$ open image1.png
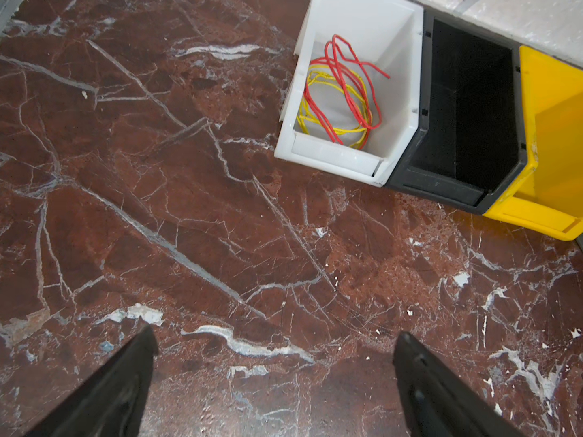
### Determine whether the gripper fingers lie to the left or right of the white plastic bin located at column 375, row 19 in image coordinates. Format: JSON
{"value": "left"}

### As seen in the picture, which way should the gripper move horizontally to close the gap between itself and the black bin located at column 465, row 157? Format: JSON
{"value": "right"}

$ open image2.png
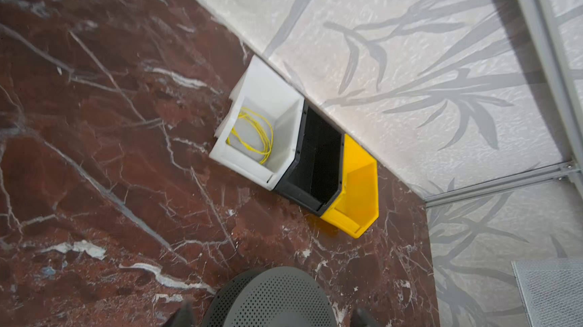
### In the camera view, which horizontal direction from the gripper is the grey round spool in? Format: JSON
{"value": "right"}

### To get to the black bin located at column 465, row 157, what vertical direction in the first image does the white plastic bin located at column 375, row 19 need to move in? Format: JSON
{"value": "down"}

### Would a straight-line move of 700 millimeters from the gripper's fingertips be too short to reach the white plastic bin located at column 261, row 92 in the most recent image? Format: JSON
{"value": false}

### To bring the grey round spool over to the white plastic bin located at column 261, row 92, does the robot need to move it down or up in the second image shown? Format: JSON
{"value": "up"}

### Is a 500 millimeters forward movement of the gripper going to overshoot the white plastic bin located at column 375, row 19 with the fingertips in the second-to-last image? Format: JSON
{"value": true}

